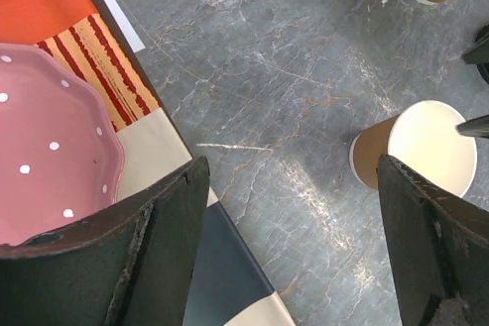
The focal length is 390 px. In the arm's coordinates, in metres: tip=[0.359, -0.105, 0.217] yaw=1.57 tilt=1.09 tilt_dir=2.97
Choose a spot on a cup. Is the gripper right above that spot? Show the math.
Cup: at (422, 137)
Where the gripper would land: (222, 175)
Gap right in the image ≈ 0.145 m
Gap up in the image ≈ 0.029 m
Image right, in the arm's axes = (cos(yaw), sin(yaw)) = (cos(1.57), sin(1.57)) = (0.001, 1.000)
Image up, in the arm's axes = (-sin(yaw), cos(yaw)) = (-1.000, 0.001)
Move = gap right × image right + gap up × image up = 0.145 × (0.001, 1.000) + 0.029 × (-1.000, 0.001) = (-0.029, 0.145) m
Target = tip + move = (0.359, -0.105) + (-0.029, 0.145) = (0.330, 0.040) m
Distance to move = √((-0.029)² + 0.145²) = 0.148 m
Lined up (within 0.02 m)? 0.148 ≥ 0.02, so no
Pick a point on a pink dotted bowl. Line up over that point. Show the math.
Pink dotted bowl: at (47, 147)
Where the gripper would land: (222, 175)
Gap right in the image ≈ -0.135 m
Gap up in the image ≈ 0.020 m
Image right, in the arm's axes = (cos(yaw), sin(yaw)) = (cos(1.57), sin(1.57)) = (0.001, 1.000)
Image up, in the arm's axes = (-sin(yaw), cos(yaw)) = (-1.000, 0.001)
Move = gap right × image right + gap up × image up = -0.135 × (0.001, 1.000) + 0.020 × (-1.000, 0.001) = (-0.020, -0.135) m
Target = tip + move = (0.359, -0.105) + (-0.020, -0.135) = (0.339, -0.240) m
Distance to move = √((-0.020)² + (-0.135)²) = 0.136 m
Lined up already (within 0.02 m)? 0.136 ≥ 0.02, so no
